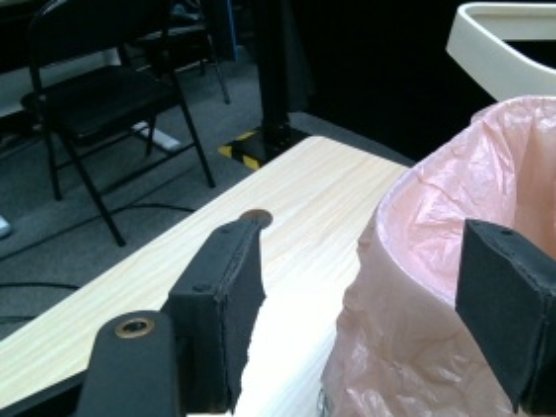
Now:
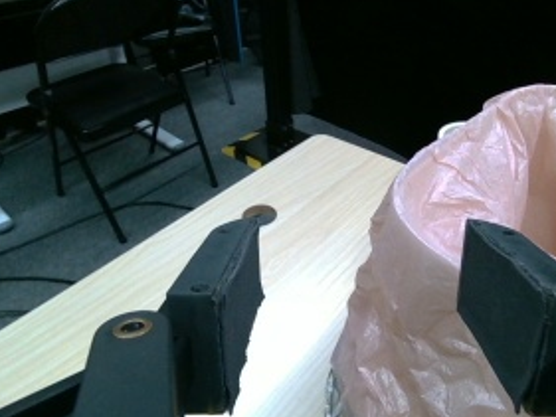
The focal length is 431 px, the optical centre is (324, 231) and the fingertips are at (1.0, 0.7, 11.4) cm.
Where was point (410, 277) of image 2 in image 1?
[394, 306]
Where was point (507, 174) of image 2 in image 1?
[494, 190]
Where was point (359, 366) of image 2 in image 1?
[347, 387]
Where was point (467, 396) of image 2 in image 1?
out of view
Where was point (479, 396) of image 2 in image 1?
out of view
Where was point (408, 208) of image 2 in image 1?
[392, 233]
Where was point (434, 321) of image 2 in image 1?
[419, 349]
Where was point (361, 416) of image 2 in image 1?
out of view
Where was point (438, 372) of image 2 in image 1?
[424, 398]
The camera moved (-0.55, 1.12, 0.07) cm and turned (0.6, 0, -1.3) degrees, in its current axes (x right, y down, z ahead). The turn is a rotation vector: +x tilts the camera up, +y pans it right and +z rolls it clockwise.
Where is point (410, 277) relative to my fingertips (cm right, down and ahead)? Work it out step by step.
In image 1: (394, 306)
Lens distortion: small
Corrected for the turn = (394, 306) rotated by (-0.6, 0, 1.3) degrees = (392, 312)
Disparity in y = 312 − 277 = 35 px
Pixels from centre = 312 − 231 = 81 px
Depth = (focal length × move down − pixels from centre × move ahead) / disparity = (431 × 1.12 − 81 × 0.07) / 35 = (482.72 − 5.67) / 35 = 477.05 / 35 = 13.6 cm
Right of the camera = (x − centre x) × depth / focal length = (410 − 324) × 13.6 / 431 = 2.7 cm
Down from the camera = (y − centre y) × depth / focal length = (277 − 231) × 13.6 / 431 = 1.5 cm
From the fingertips = (right, down, depth) − fingertips = (2.7, 1.5, 13.6) − (1.0, 0.7, 11.4) = (1.7, 0.8, 2.2) cm
Would the fingertips close on that exact spot? no
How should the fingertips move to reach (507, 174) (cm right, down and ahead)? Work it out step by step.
In image 1: (494, 190)
Lens distortion: small
Corrected for the turn = (494, 190) rotated by (-0.6, 0, 1.3) degrees = (495, 198)
Disparity in y = 198 − 174 = 24 px
Pixels from centre = 198 − 231 = -33 px
Depth = (focal length × move down − pixels from centre × move ahead) / disparity = (431 × 1.12 − (-33) × 0.07) / 24 = (482.72 − (-2.31)) / 24 = 485.03 / 24 = 20.2 cm
Right of the camera = (x − centre x) × depth / focal length = (507 − 324) × 20.2 / 431 = 8.6 cm
Down from the camera = (y − centre y) × depth / focal length = (174 − 231) × 20.2 / 431 = -2.7 cm
From the fingertips = (right, down, depth) − fingertips = (8.6, -2.7, 20.2) − (1.0, 0.7, 11.4) = (7.6, -3.4, 8.8) cm
Would the fingertips close on that exact spot? no
